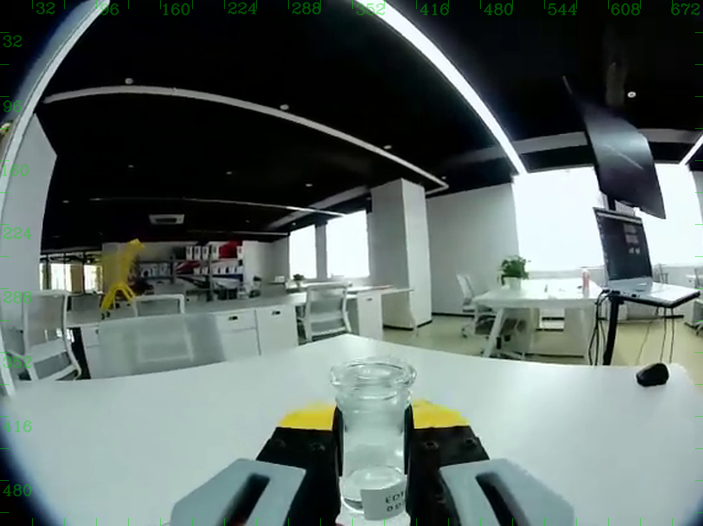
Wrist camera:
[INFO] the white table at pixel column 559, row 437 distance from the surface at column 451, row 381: 0.30 m
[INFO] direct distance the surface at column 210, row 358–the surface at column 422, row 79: 2.81 m
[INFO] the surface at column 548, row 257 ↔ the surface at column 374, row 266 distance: 3.16 m
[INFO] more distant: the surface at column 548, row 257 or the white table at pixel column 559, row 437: the surface at column 548, row 257
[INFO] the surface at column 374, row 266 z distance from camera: 4.60 m
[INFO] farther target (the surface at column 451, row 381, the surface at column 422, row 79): the surface at column 422, row 79
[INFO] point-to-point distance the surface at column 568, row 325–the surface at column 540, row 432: 2.60 m
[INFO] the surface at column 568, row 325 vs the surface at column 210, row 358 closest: the surface at column 210, row 358
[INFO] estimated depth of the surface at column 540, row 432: 0.24 m
